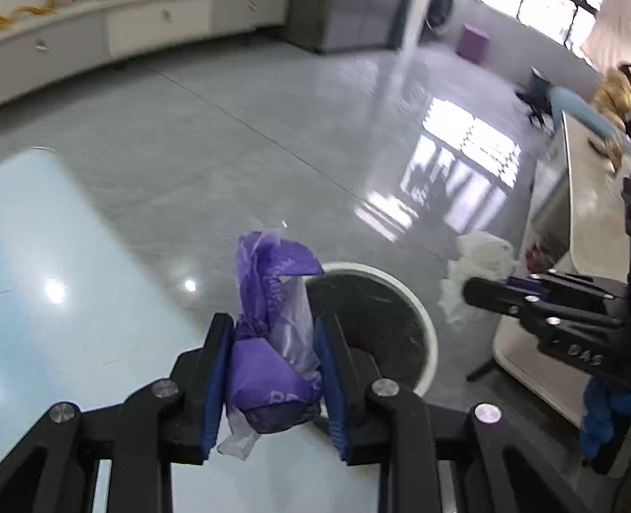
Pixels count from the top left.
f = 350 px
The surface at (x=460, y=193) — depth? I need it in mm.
1278 millimeters

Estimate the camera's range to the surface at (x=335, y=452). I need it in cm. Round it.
19 centimeters

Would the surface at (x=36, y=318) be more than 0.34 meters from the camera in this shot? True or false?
false

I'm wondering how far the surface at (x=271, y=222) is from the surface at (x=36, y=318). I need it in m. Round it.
0.78 meters

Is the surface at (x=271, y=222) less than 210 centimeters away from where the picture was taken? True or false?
true

